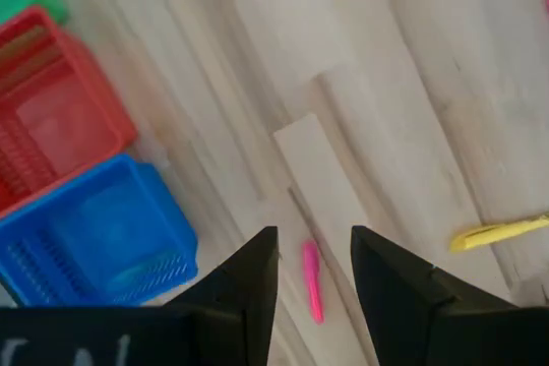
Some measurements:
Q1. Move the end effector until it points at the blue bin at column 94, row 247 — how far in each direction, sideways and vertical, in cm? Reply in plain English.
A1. Needs 20.4 centimetres left and 11.4 centimetres down to point at the blue bin.

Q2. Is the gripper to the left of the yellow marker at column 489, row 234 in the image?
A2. yep

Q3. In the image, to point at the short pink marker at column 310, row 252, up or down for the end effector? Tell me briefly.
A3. Camera frame says down.

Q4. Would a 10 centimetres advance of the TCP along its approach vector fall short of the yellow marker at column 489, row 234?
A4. yep

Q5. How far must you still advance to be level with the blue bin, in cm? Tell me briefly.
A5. Something like 18.9 centimetres.

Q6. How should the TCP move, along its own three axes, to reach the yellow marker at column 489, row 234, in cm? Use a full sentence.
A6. Move the gripper 17.4 centimetres right, 8.8 centimetres down and 17.0 centimetres forward.

